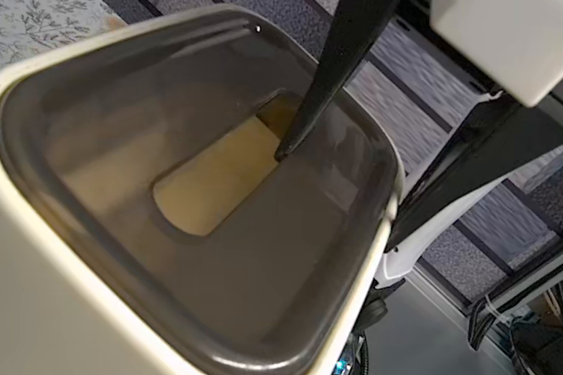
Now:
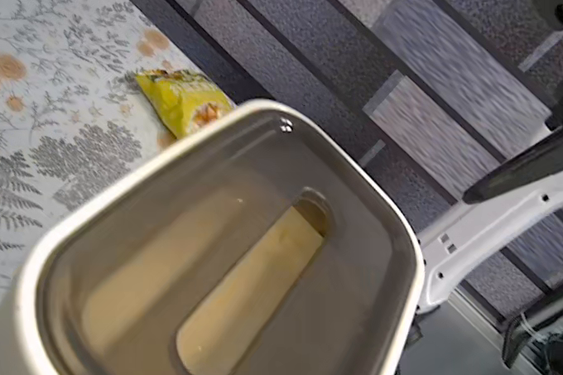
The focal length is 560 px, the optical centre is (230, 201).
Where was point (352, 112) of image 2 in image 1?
hidden
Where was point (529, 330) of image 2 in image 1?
[493, 312]
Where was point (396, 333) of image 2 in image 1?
moved
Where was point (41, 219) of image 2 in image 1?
out of view
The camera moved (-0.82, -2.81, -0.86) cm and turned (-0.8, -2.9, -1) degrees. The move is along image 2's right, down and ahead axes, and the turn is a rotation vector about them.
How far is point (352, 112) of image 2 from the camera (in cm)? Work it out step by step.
Match in image 1: hidden, so can't triangulate
Depth by eye ≈ 84.7 cm
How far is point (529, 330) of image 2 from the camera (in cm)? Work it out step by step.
Match in image 1: (493, 312)
Lens distortion: small, but non-square pixels can throw off triangulation
Depth by eye ≈ 83.2 cm
